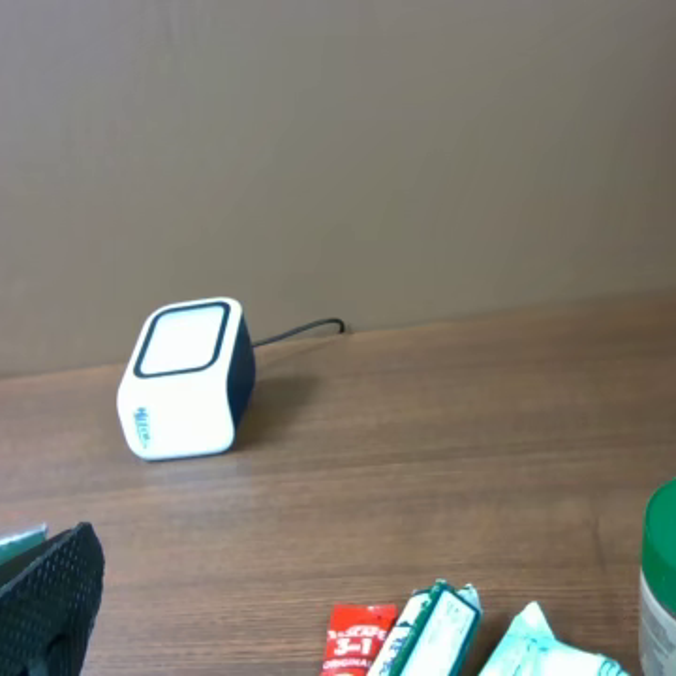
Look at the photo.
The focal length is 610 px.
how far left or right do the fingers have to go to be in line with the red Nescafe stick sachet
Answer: 1.7 centimetres to the left
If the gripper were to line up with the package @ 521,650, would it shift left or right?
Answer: right
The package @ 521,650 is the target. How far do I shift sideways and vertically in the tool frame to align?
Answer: 5.2 centimetres to the right, 15.3 centimetres down
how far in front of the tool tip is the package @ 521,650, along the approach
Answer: 10.4 centimetres
